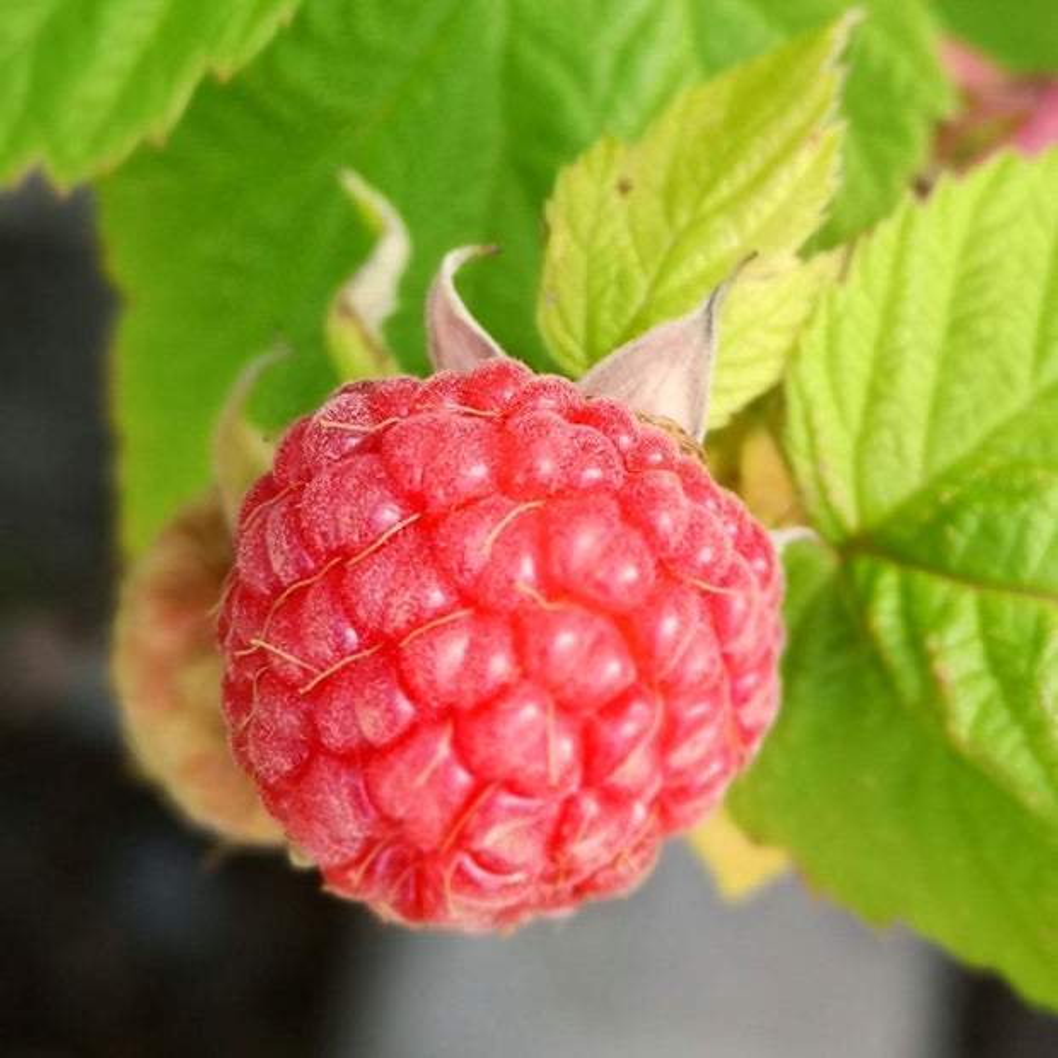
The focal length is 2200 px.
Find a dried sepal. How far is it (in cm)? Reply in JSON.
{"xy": [456, 319], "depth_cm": 8.4}
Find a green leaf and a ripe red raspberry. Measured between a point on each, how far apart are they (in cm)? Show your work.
Green leaf: pixel (702, 219), depth ≈ 8.7 cm
Ripe red raspberry: pixel (490, 642), depth ≈ 7.6 cm
Offset in the image plane ≈ 1.8 cm
Depth offset = 8.7 - 7.6 = 1.1 cm
Straight-line distance = sqrt(offset in the image plane^2 + depth offset^2) = sqrt(1.8^2 + 1.1^2) = 2.1 cm
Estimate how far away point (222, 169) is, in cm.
10.7
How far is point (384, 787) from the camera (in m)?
0.08
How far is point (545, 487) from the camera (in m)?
0.08
